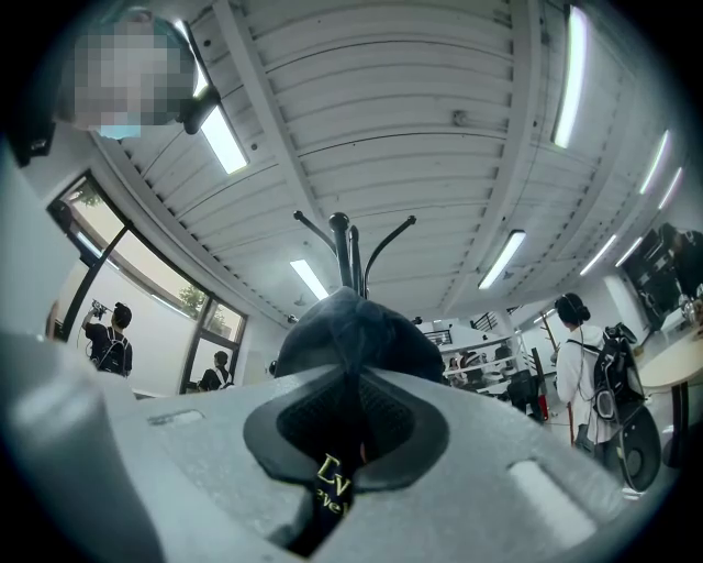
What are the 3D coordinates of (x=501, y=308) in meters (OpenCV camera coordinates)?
(3.347, 0.560, 3.008)

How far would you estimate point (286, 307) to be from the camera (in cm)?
344.9

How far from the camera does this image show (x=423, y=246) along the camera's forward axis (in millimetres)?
2021

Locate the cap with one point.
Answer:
[352,330]

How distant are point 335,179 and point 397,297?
232.8 cm

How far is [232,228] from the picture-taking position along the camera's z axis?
5.528 ft

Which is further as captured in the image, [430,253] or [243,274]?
[243,274]

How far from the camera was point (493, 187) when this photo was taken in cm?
125.9

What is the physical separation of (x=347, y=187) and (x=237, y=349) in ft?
10.81

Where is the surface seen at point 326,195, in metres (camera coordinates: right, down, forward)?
(-0.258, -0.845, 1.460)

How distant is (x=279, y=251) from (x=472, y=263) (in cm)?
263.4

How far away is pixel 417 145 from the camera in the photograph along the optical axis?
1.06 m

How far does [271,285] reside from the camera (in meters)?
2.73

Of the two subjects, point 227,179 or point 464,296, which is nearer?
point 227,179

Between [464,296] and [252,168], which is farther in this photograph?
[464,296]

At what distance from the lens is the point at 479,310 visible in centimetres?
311.4

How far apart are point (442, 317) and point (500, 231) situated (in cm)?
216.9

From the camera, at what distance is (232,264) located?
2235 mm
